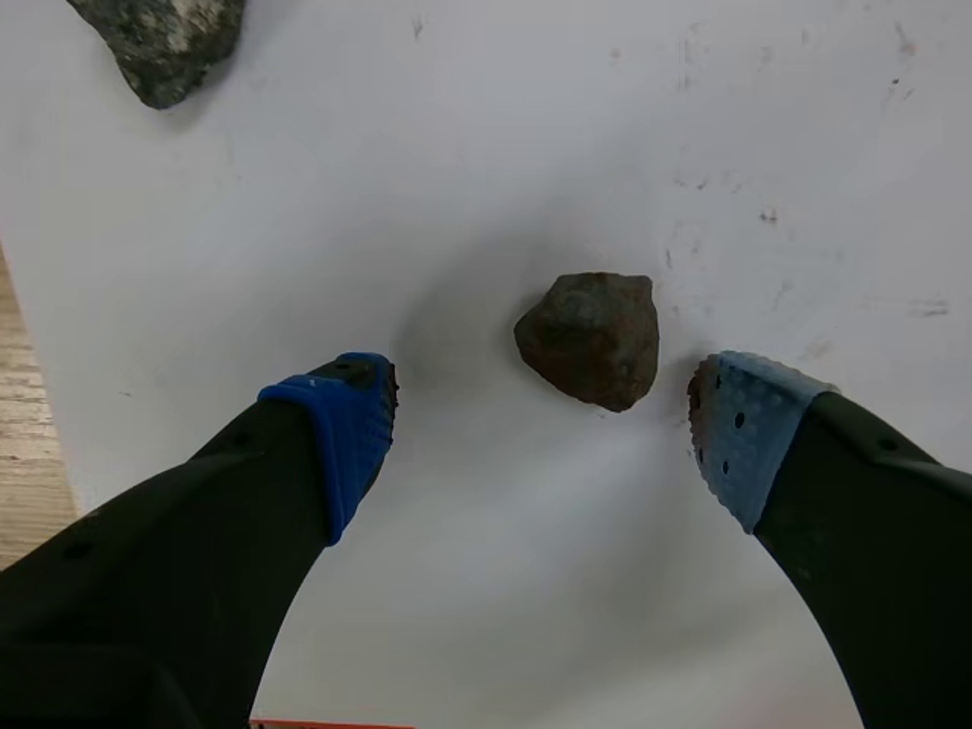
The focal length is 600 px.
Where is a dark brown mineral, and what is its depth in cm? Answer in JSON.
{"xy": [591, 339], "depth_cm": 9.9}
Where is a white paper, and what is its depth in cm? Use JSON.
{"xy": [638, 137], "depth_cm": 10.0}
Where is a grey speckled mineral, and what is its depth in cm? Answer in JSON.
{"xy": [160, 37], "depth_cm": 8.3}
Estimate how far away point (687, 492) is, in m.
0.130
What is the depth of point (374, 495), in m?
0.135
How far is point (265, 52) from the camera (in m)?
0.097
